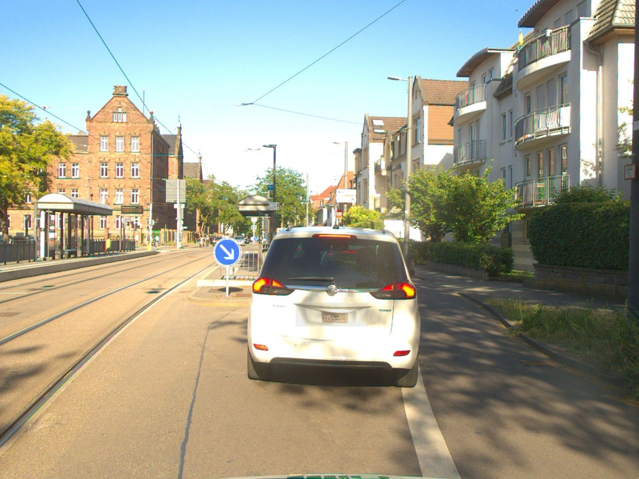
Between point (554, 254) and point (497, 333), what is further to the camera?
point (554, 254)

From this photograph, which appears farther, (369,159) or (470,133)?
(369,159)

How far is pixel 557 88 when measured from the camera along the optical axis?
27149 mm

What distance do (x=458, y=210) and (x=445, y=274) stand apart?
5.20 metres

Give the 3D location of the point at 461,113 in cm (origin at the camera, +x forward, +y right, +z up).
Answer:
(3749, 824, 694)

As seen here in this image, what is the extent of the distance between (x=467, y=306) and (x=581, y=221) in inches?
154

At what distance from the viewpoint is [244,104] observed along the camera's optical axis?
21160 millimetres

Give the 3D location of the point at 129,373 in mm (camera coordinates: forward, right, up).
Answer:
(7210, -2136, -1430)

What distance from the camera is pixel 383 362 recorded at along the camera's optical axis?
6280 millimetres

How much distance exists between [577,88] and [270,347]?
2287cm

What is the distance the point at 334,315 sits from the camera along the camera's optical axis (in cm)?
628

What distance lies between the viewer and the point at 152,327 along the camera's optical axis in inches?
427

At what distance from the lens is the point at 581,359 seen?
8408mm

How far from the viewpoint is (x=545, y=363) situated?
866 cm

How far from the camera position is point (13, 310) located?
13.1 m

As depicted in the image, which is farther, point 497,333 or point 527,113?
point 527,113

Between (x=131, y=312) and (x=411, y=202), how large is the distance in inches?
951

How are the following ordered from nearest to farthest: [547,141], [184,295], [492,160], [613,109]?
1. [184,295]
2. [613,109]
3. [547,141]
4. [492,160]

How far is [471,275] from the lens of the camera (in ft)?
82.6

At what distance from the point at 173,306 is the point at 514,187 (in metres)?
20.0

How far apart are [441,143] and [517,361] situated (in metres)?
42.9

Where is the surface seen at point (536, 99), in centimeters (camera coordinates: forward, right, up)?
(2921, 978, 602)

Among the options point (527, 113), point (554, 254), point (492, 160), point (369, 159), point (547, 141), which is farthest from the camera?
point (369, 159)
